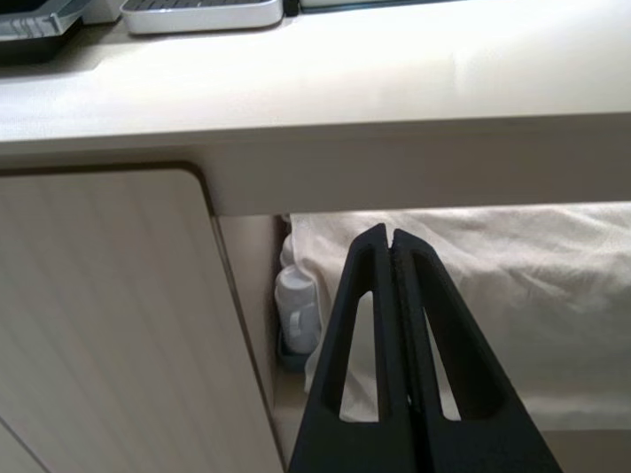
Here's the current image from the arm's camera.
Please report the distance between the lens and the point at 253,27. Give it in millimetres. 698 mm
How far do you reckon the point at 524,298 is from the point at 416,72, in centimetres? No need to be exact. 39 cm
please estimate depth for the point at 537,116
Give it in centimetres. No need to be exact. 50 cm
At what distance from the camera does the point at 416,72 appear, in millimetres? 580 mm
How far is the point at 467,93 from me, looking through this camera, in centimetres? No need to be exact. 54 cm
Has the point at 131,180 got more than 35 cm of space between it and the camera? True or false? true
